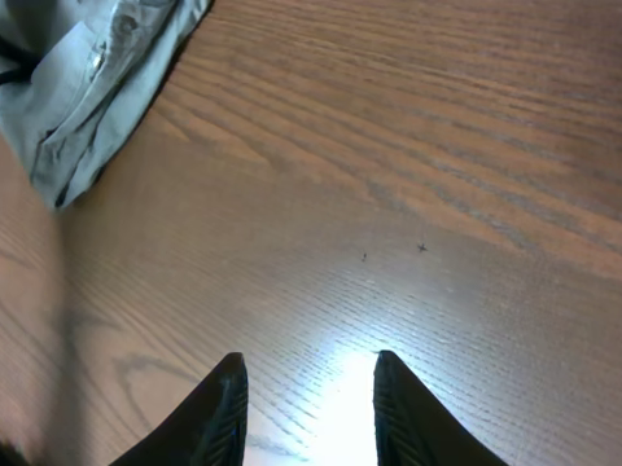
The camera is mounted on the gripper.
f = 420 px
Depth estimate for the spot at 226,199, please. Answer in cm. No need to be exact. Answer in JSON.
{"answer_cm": 34}
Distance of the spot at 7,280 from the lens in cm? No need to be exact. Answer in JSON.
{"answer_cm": 47}
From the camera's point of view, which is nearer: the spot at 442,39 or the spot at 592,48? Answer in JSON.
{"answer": "spot at 592,48"}
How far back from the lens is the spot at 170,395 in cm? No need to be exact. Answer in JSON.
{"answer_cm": 35}
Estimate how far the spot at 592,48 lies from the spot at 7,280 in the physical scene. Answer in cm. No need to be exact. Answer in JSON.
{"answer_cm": 57}
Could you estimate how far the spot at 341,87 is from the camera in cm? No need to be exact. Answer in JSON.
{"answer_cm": 30}
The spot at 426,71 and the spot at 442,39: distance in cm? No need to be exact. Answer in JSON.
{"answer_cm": 2}
